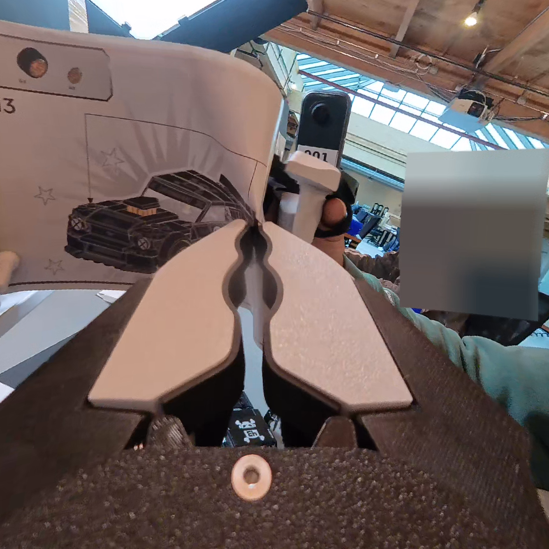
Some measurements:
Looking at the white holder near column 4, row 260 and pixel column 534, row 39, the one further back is pixel column 534, row 39.
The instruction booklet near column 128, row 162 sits 14.8 cm from the camera.
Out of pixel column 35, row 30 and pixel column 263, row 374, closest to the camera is pixel column 263, row 374.
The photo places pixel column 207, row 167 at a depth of 14.1 cm.
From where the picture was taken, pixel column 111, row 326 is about 7.8 cm away.
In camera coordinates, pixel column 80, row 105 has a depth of 13.6 cm.
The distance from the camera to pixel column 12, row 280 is 16.3 cm.
